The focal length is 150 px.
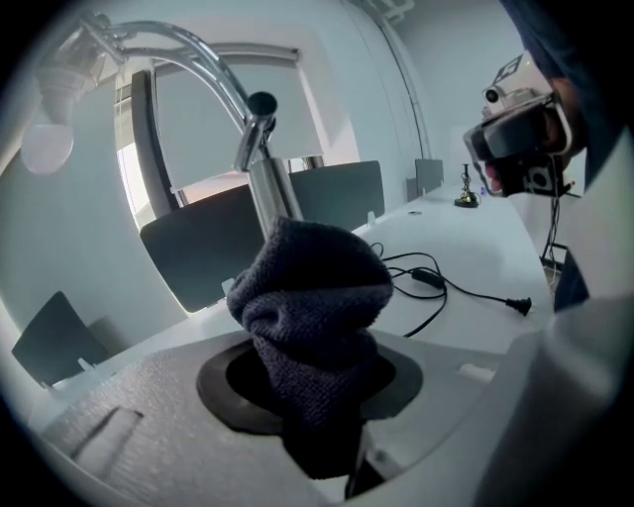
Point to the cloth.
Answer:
(311, 297)

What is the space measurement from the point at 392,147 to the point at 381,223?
1.874ft

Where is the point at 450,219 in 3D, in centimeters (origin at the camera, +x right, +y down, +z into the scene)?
(56.3, -14.0, 49.4)

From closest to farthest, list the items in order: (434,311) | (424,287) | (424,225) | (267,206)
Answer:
(267,206) → (434,311) → (424,287) → (424,225)

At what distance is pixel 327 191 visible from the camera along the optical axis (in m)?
0.444

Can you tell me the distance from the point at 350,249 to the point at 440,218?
0.703 m

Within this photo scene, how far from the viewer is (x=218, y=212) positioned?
11.86 inches

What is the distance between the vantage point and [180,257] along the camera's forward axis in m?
0.270

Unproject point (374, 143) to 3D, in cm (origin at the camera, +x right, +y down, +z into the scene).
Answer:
(30.8, -57.2, 64.6)

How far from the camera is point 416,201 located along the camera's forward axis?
0.801 metres

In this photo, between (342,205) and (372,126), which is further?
(372,126)

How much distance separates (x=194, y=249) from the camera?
0.286 m

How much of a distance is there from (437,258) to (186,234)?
0.601 metres

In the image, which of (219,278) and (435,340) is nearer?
(435,340)

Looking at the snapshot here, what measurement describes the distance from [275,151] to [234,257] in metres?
0.513

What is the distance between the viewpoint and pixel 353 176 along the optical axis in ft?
1.597

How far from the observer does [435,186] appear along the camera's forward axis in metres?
0.999

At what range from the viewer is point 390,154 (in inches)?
29.27
